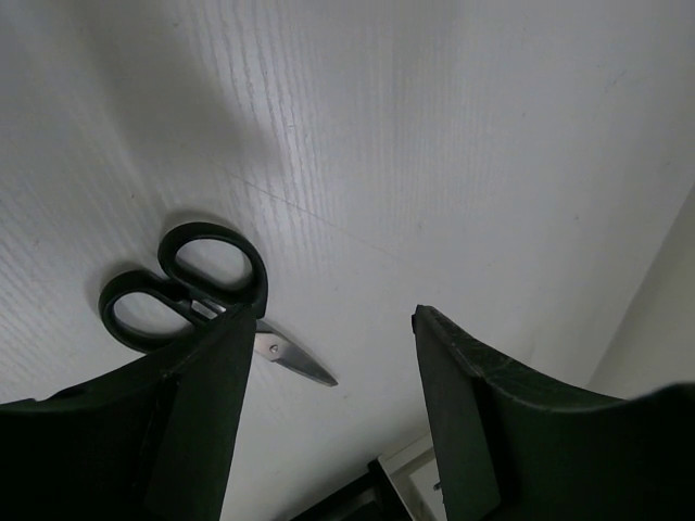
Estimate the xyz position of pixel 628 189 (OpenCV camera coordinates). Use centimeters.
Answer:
(21.0, -5.9, 31.9)

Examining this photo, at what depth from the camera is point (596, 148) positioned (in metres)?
0.27

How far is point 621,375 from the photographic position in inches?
22.60

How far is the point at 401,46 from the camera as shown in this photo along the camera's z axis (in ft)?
0.53

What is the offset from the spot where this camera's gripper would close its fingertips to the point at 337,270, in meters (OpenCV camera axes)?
(-0.001, -0.014, 0.065)

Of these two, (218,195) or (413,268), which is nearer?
(218,195)

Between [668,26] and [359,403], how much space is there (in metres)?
0.29

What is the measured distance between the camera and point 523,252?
0.970 ft

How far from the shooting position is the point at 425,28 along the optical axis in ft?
0.53

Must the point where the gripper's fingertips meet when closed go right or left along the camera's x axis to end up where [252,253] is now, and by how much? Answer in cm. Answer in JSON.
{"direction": "left", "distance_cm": 3.4}

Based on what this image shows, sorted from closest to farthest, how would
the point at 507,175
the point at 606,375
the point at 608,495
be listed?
1. the point at 608,495
2. the point at 507,175
3. the point at 606,375

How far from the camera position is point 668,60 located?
0.819ft

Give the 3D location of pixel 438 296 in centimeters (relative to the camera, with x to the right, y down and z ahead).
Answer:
(5.6, 1.9, 27.4)

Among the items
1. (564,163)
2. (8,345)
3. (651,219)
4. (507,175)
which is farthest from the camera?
(651,219)

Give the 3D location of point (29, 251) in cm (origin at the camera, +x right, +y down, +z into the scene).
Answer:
(-10.5, -0.5, 13.8)

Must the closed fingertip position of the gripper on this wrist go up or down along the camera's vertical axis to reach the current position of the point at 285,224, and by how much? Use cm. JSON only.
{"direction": "up", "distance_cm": 3.4}

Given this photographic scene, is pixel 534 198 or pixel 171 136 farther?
pixel 534 198

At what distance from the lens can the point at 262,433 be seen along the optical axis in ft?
0.88

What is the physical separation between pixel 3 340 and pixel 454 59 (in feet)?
0.67

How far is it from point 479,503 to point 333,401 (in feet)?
0.71

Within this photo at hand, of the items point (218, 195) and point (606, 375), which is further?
point (606, 375)

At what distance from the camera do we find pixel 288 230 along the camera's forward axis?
18.5 cm

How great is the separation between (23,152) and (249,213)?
7.4 centimetres

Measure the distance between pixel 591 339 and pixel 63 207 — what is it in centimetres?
51.9

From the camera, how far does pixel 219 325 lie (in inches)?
4.69

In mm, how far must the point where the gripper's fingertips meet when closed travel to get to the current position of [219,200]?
61
